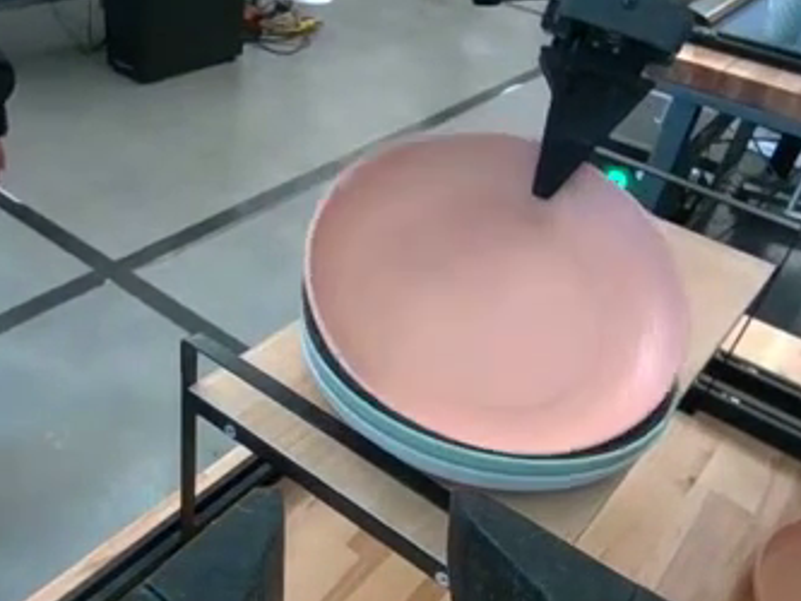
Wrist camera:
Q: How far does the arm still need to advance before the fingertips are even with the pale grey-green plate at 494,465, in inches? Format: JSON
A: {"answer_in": 8.4}
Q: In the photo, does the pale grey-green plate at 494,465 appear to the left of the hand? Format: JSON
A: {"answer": false}
